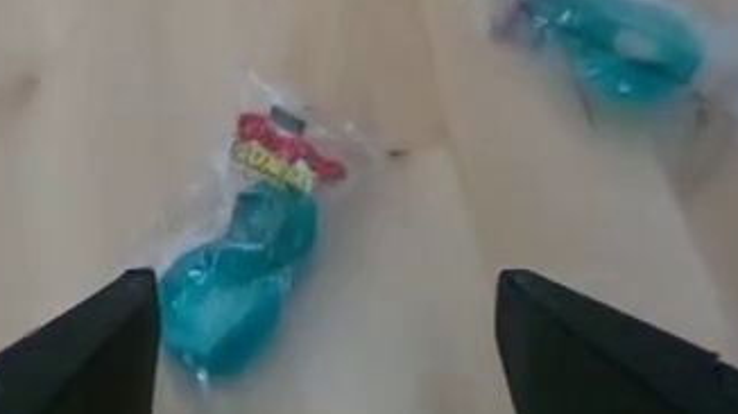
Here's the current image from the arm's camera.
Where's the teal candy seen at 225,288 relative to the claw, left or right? Left, as far as I can tell.
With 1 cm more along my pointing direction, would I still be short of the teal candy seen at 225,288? yes
